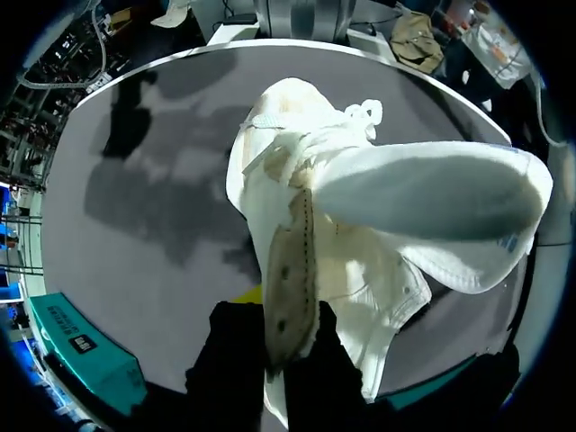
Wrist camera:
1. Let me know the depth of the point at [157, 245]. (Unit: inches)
8.5 in
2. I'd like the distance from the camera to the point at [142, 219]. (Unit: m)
0.221 m
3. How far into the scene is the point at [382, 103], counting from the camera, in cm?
22.8 cm
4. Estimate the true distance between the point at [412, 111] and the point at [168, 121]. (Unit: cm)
40.0 cm
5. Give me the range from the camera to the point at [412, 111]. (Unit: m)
0.227 m
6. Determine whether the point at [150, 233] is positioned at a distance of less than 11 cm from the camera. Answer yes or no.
no
